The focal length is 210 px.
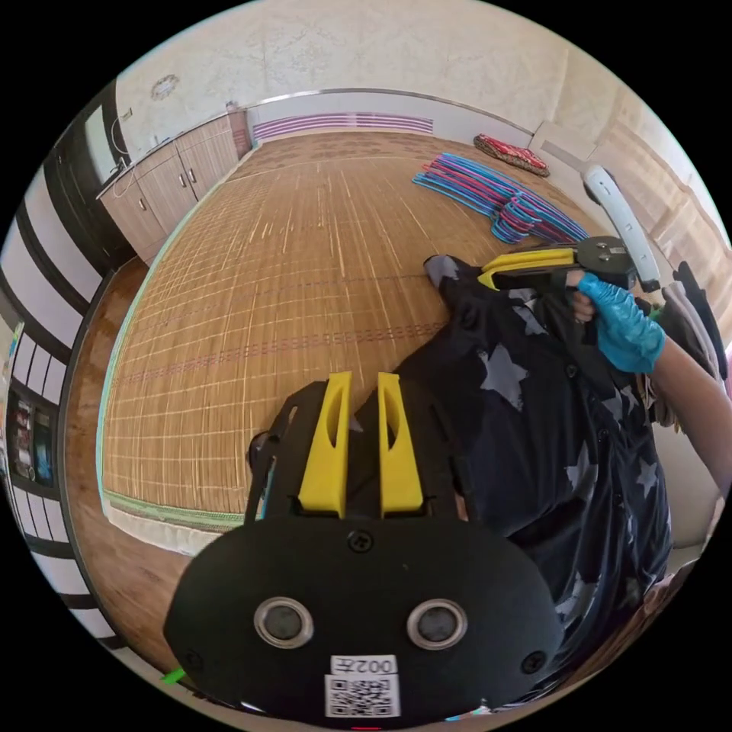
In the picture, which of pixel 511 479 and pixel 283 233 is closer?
pixel 511 479

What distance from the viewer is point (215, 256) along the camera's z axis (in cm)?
46.5

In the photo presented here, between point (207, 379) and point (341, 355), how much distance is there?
0.25 m

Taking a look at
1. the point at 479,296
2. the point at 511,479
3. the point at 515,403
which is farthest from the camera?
the point at 479,296

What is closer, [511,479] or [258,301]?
[511,479]

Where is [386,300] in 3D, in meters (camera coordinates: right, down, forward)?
(0.035, -0.141, 0.401)

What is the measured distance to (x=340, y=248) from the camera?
465mm

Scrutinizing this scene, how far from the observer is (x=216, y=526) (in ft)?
0.74

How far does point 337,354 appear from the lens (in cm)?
34.8

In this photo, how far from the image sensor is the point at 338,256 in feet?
1.48

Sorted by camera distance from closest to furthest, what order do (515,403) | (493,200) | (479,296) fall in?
(515,403) < (479,296) < (493,200)

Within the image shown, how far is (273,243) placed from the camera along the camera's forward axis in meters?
0.48

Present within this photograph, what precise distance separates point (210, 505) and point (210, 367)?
23.9cm

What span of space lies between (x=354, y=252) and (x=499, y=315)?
34.7 centimetres

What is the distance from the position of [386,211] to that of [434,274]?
0.34 meters

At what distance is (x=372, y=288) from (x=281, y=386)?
0.26m

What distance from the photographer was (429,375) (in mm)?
312

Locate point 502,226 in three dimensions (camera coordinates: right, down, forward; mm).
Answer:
(418, -459, 500)

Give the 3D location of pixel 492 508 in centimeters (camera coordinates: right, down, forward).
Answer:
(17.1, 18.6, 23.3)

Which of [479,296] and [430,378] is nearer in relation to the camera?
[430,378]

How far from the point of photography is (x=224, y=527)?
0.746 ft

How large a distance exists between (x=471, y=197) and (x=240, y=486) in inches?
41.27

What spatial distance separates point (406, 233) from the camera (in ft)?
1.65
